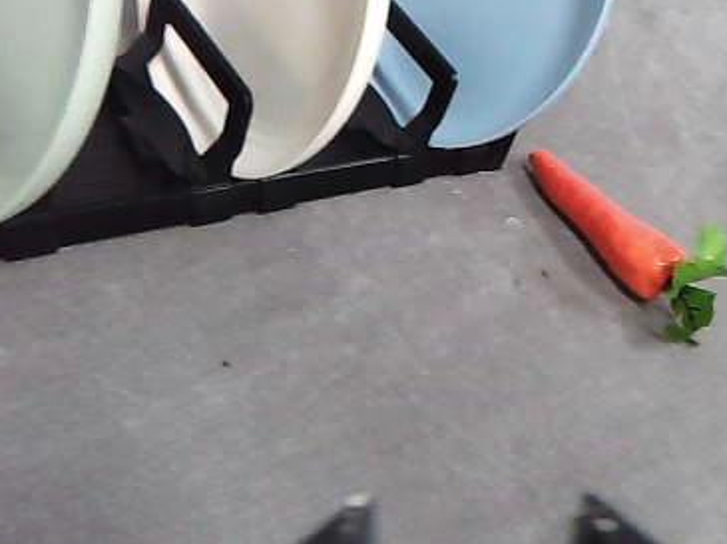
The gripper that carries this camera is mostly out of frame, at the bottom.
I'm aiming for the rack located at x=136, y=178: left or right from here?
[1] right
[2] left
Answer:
[2]
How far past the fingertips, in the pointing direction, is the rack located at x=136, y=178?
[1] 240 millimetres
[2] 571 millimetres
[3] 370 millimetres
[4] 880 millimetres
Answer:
[3]
